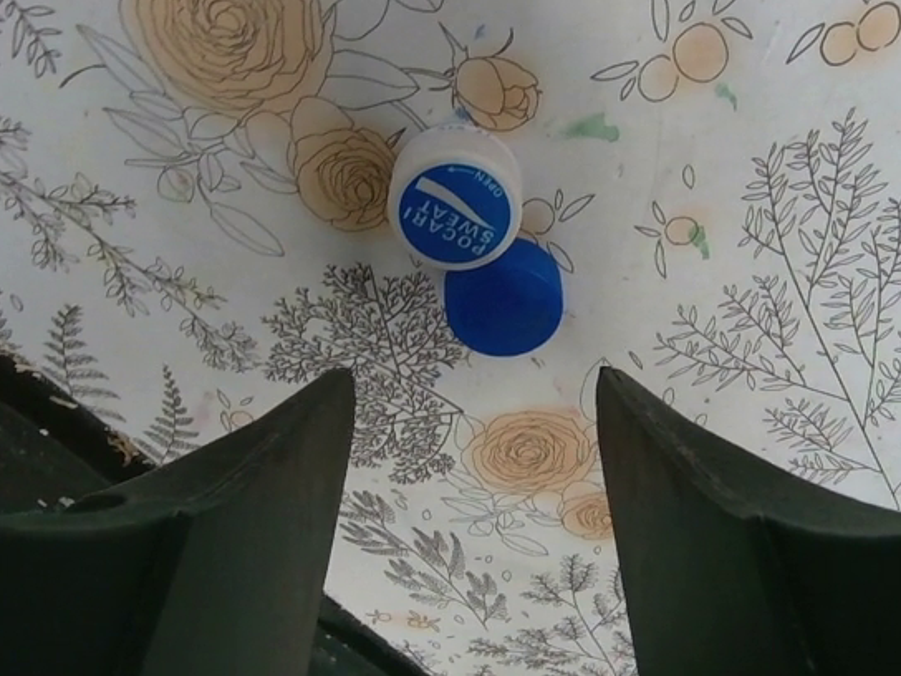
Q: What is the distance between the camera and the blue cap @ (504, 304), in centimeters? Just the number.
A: 15.8
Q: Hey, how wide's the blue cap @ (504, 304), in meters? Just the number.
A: 0.029
